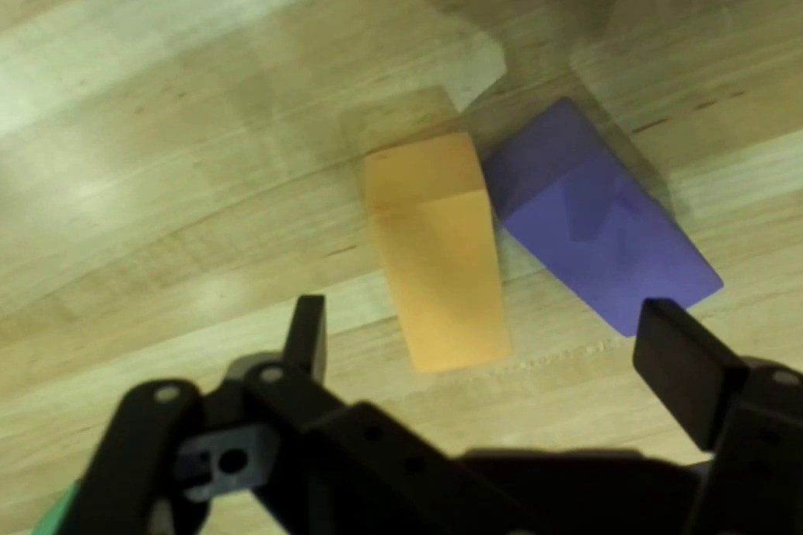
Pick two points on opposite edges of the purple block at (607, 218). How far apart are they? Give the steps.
Physical size ≈ 3.6 cm
Edge pixels: (549, 269), (642, 190)
Size in the image = √((642 - 549)² + (269 - 190)²) = 122 px
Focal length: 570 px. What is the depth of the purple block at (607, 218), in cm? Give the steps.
Distance from the camera = focal length × physical size / size in the image = 570 × 3.6 / 122 = 16.8 cm
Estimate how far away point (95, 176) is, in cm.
20.8
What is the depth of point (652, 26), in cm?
18.3
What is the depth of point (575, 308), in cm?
24.4
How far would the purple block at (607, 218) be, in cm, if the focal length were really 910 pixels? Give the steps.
Distance from the camera = focal length × physical size / size in the image = 910 × 3.6 / 122 = 26.9 cm
